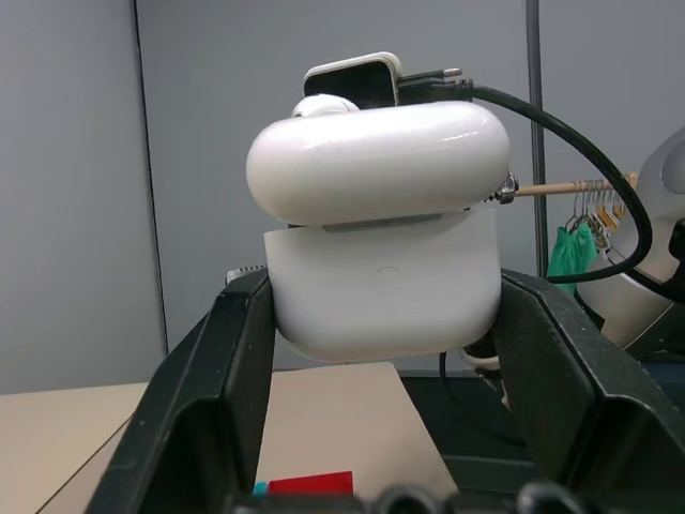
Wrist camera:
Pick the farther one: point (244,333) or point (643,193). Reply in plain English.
Of point (244,333) and point (643,193), the more remote from the camera is point (643,193).
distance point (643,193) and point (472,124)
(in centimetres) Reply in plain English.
A straight line from point (643,193) to point (472,124) would be 25.6 cm long.
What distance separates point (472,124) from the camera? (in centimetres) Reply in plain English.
As far as I can tell, point (472,124) is 7.4 cm from the camera.
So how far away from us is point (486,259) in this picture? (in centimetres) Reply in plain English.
From where the picture was taken, point (486,259) is about 8.7 cm away.
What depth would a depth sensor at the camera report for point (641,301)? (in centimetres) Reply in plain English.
Point (641,301) appears at a camera distance of 26.7 cm.
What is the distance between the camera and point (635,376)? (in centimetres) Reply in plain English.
Point (635,376) appears at a camera distance of 6.0 cm.
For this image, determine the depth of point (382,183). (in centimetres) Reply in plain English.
In camera coordinates, point (382,183) has a depth of 7.5 cm.
